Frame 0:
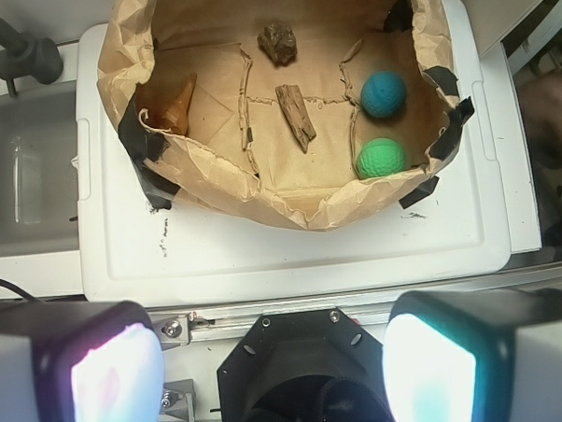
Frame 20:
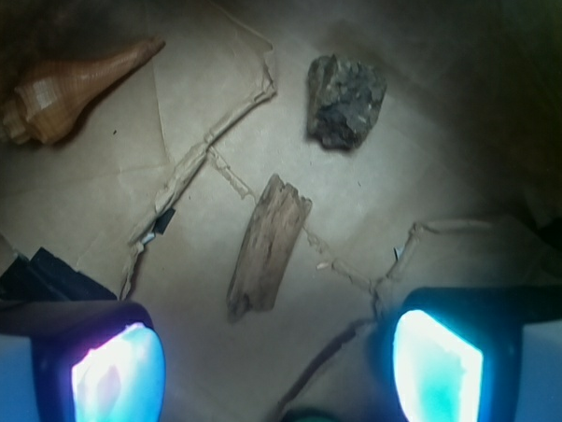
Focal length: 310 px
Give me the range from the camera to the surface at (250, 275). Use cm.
13.0
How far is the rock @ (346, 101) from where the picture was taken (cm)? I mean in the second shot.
12.2
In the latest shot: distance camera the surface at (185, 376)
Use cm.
14.3
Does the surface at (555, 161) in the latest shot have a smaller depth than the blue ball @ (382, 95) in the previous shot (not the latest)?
Yes
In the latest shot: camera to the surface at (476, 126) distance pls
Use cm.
13.8
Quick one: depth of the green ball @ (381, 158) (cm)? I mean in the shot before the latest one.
25.8
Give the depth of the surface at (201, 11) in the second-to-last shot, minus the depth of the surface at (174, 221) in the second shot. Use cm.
14.2
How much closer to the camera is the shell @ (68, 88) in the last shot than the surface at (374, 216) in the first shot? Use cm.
17.2
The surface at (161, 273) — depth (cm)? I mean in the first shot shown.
28.5
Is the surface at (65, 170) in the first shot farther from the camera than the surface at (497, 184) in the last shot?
Yes
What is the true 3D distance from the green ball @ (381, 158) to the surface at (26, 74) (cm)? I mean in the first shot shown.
37.9
